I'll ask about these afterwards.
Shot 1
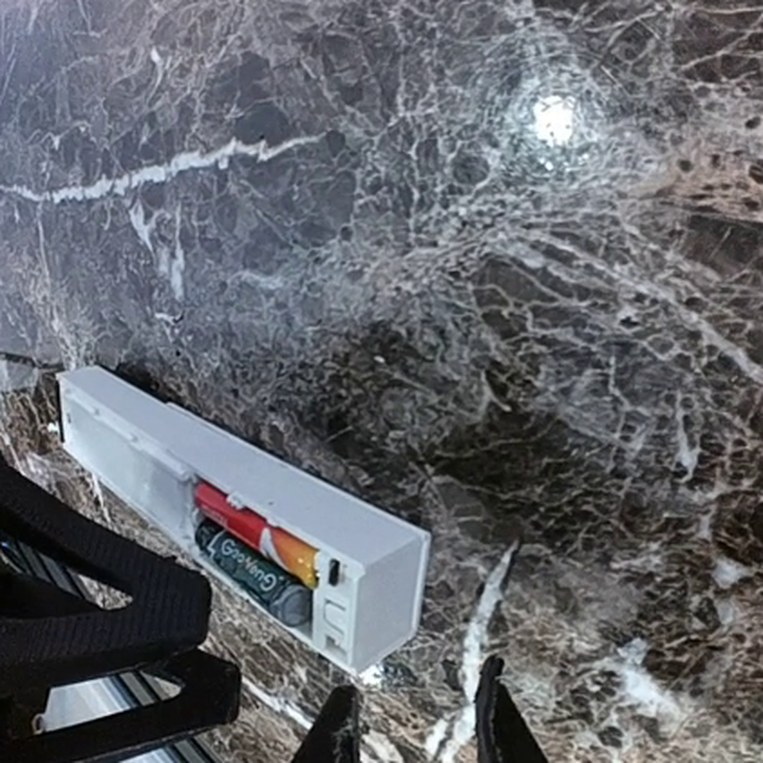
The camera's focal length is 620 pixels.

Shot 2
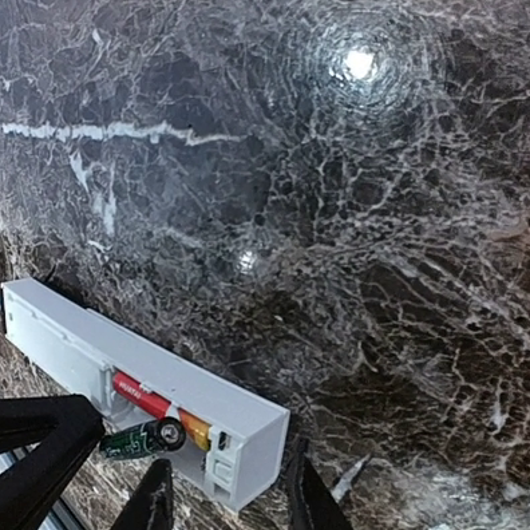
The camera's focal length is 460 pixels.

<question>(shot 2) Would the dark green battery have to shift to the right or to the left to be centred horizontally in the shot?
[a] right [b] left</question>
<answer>a</answer>
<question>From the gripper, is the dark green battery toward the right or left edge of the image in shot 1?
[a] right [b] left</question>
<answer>b</answer>
